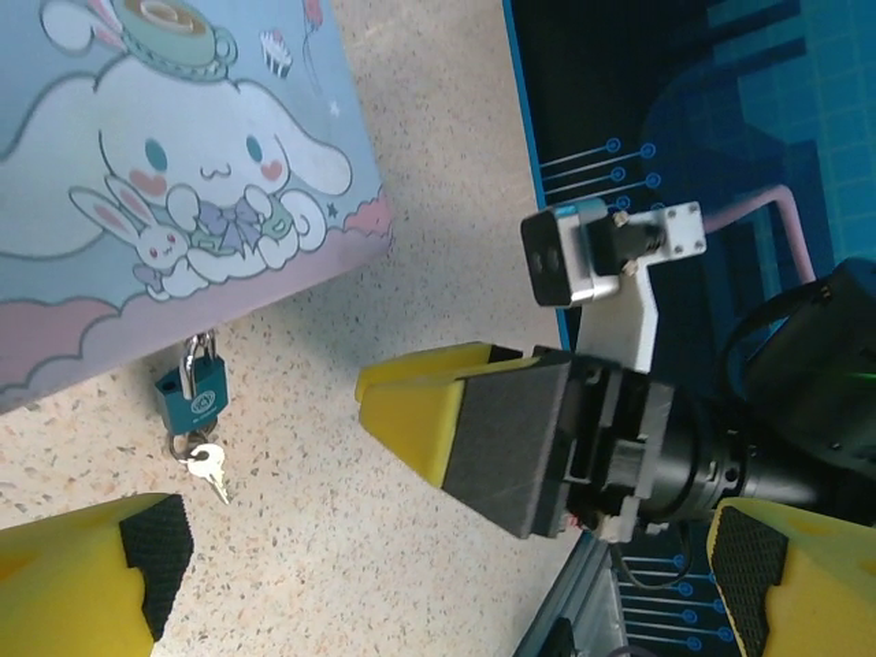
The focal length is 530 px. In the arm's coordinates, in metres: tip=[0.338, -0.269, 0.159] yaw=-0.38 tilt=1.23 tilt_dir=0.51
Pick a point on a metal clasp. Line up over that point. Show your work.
Metal clasp: at (189, 386)
Going straight down, the gripper lands at: (28, 517)
Error right in the image ≈ 0.027 m
Error up in the image ≈ 0.044 m
Image right, in the arm's axes = (cos(yaw), sin(yaw)) = (cos(-0.38), sin(-0.38)) = (0.929, -0.371)
Image up, in the arm's axes = (-sin(yaw), cos(yaw)) = (0.371, 0.929)
Move = error right · image right + error up · image up = 0.027 · (0.929, -0.371) + 0.044 · (0.371, 0.929) = (0.041, 0.031) m
Target = tip + move = (0.338, -0.269) + (0.041, 0.031) = (0.379, -0.238) m
Length of the move = √(0.041² + 0.031²) = 0.051 m
Already lined up (within 0.02 m)? 0.051 ≥ 0.02, so no
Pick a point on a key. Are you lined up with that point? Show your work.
Key: at (205, 461)
Going straight down, the gripper lands at: (28, 517)
Error right in the image ≈ 0.059 m
Error up in the image ≈ 0.022 m
Image right, in the arm's axes = (cos(yaw), sin(yaw)) = (cos(-0.38), sin(-0.38)) = (0.929, -0.371)
Image up, in the arm's axes = (-sin(yaw), cos(yaw)) = (0.371, 0.929)
Move = error right · image right + error up · image up = 0.059 · (0.929, -0.371) + 0.022 · (0.371, 0.929) = (0.063, -0.001) m
Target = tip + move = (0.338, -0.269) + (0.063, -0.001) = (0.401, -0.270) m
Length of the move = √(0.063² + (-0.001)²) = 0.063 m
Lined up (within 0.02 m)? 0.063 ≥ 0.02, so no
